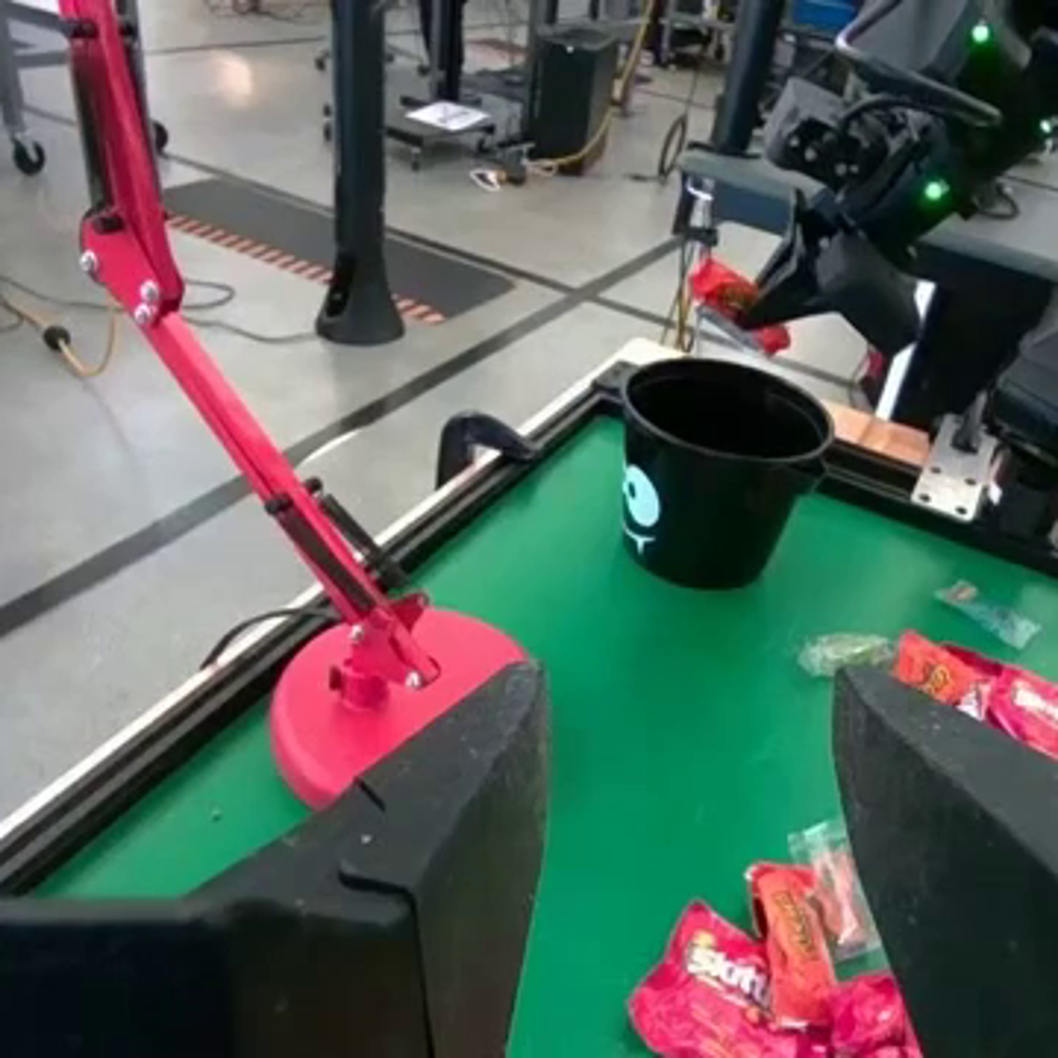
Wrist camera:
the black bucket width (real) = 13 centimeters.
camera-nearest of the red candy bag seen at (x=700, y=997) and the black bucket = The red candy bag.
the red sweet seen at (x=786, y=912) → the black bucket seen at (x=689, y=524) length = 27 centimeters.
